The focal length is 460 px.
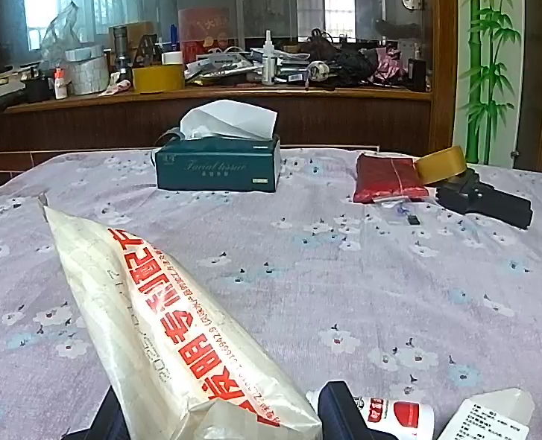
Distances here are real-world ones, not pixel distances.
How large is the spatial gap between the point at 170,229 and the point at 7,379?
236 mm

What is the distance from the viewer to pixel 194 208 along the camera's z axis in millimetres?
499

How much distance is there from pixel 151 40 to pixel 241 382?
1021 millimetres

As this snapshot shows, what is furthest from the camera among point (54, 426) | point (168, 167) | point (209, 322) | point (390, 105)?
point (390, 105)

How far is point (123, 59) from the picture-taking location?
100.5 cm

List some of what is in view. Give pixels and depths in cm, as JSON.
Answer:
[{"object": "long cream paper bag", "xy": [192, 368], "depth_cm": 11.0}]

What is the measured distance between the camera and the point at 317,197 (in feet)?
1.74

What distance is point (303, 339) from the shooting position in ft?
0.92

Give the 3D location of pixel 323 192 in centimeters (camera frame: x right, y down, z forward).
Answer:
(6.4, -3.4, 55.0)

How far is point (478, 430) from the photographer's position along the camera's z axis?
16.3 cm

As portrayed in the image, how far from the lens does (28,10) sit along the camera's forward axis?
3.542 ft

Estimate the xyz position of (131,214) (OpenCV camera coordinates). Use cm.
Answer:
(-15.1, -0.8, 48.3)

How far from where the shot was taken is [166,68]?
2.914ft

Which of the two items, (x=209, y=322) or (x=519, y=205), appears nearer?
(x=209, y=322)

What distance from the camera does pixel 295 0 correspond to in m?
0.96

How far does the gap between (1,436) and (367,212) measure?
0.40 m

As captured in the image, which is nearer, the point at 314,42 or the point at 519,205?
the point at 519,205

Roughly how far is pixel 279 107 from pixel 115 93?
0.35 metres
